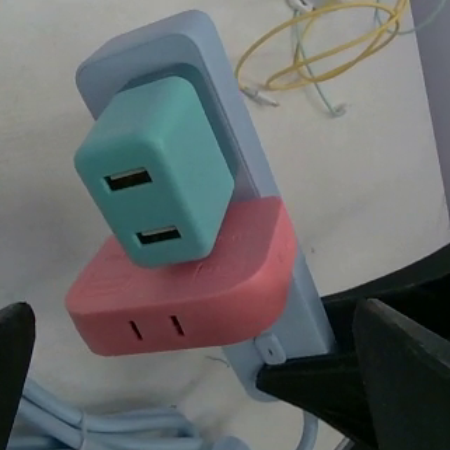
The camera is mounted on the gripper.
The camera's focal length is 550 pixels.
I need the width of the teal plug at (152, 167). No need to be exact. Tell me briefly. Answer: The real width of the teal plug at (152, 167) is roughly 4 centimetres.
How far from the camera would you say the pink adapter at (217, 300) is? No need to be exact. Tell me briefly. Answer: Looking through the camera, the pink adapter at (217, 300) is about 14 centimetres away.
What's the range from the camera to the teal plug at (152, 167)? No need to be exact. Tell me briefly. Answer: Measured from the camera, the teal plug at (152, 167) is 13 centimetres away.
